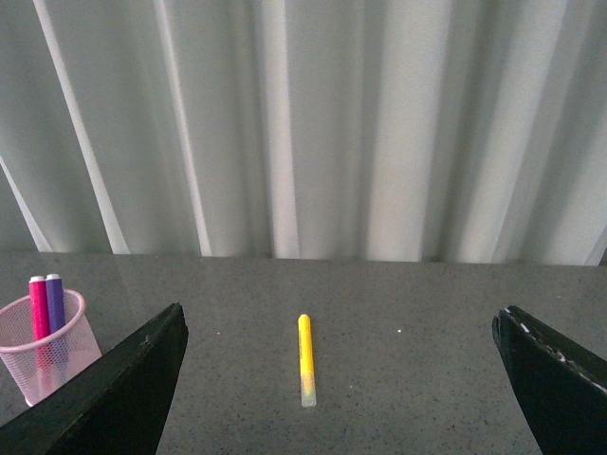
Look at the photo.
Q: What depth would a depth sensor at the camera report for the pink cup? (Unit: inches) Round it. If something is missing from the image, reply "NOT_FOUND".
A: 14 inches.
Q: Is the point at x=248, y=408 nearer the camera than the point at x=293, y=318, or is it the reverse?
A: The point at x=248, y=408.
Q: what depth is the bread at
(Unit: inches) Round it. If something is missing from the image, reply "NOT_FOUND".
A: NOT_FOUND
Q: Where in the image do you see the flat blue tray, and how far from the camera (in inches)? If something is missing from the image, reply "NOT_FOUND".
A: NOT_FOUND
Q: At what distance from the camera does the point at x=175, y=299 appear? (Unit: inches) Round it.
A: 22 inches.
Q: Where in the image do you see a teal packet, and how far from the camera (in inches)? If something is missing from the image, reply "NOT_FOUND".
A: NOT_FOUND
